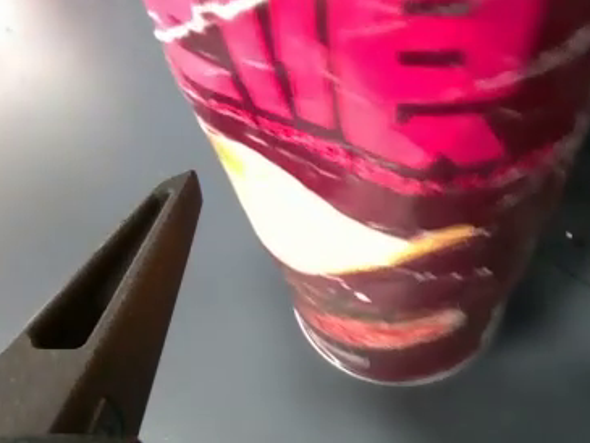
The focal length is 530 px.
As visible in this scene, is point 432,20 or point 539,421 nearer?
point 432,20

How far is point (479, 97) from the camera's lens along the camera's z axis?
4.8cm

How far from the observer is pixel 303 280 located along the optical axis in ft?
0.336

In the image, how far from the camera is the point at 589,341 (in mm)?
146

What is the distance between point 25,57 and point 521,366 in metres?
0.249

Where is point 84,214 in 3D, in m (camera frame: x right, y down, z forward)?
(-0.077, -0.003, 0.208)

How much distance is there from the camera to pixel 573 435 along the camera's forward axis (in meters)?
0.137

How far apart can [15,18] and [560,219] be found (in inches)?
10.59

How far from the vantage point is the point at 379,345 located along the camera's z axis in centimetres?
11.8

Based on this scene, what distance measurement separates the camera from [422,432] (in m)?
0.148

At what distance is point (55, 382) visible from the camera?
0.247ft

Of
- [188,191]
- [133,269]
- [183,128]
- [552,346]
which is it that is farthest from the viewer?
[183,128]

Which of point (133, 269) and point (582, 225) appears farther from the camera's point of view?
point (582, 225)

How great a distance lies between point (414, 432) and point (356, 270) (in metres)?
0.087

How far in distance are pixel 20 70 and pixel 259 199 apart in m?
0.220

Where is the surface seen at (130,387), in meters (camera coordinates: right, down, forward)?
(-0.026, 0.027, 0.091)

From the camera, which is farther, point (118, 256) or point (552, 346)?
point (552, 346)

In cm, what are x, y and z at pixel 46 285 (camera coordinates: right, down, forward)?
(-8.5, 2.2, 19.8)

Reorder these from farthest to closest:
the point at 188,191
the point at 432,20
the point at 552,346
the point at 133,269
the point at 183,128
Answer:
the point at 183,128 → the point at 552,346 → the point at 188,191 → the point at 133,269 → the point at 432,20

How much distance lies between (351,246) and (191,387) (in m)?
0.112

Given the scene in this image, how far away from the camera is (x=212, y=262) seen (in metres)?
0.188

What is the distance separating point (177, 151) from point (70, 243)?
0.166 feet

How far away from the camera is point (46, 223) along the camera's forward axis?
0.690 ft
